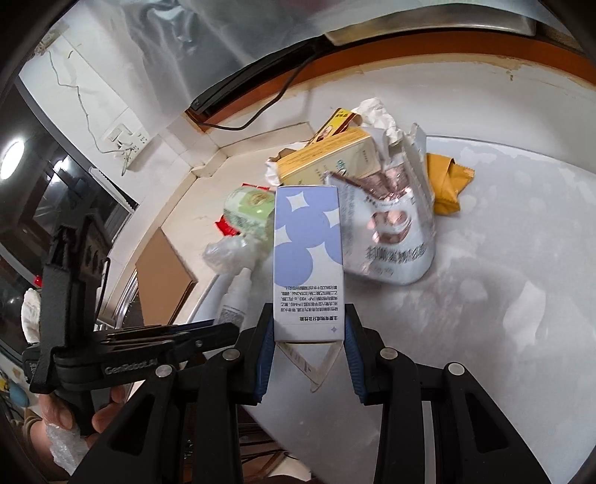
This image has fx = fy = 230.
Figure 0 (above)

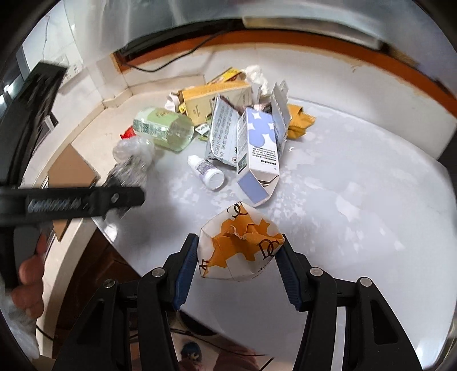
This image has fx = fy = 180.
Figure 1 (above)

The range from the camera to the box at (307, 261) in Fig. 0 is twelve centimetres.
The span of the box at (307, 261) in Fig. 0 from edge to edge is four centimetres.
